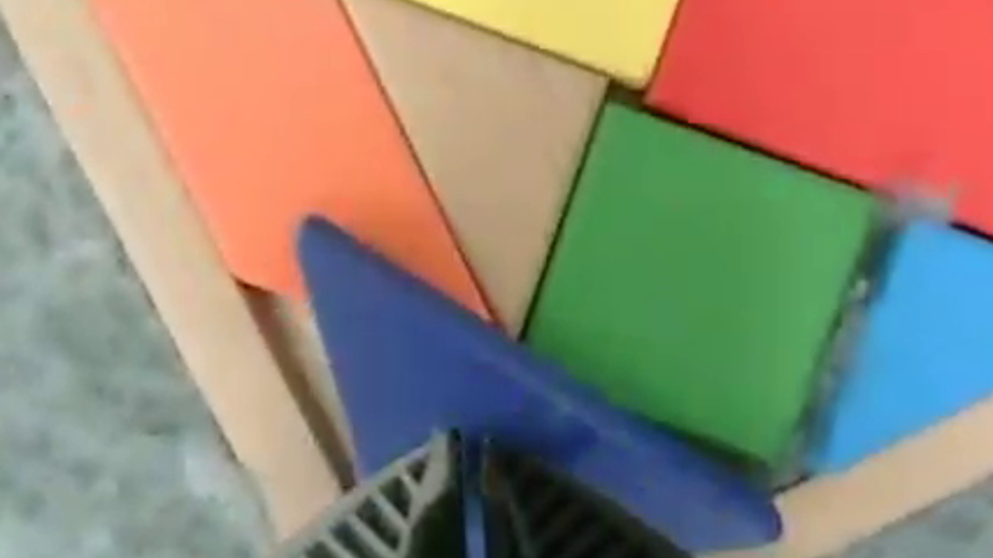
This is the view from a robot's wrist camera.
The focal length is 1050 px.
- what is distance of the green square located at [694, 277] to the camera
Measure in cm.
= 12.6
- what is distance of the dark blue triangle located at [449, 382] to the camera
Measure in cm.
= 12.2
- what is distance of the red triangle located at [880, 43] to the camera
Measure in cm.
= 12.5
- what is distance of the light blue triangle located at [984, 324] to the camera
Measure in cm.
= 12.8
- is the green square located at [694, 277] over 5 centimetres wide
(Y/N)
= N
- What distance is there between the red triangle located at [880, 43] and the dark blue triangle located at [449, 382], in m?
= 0.065
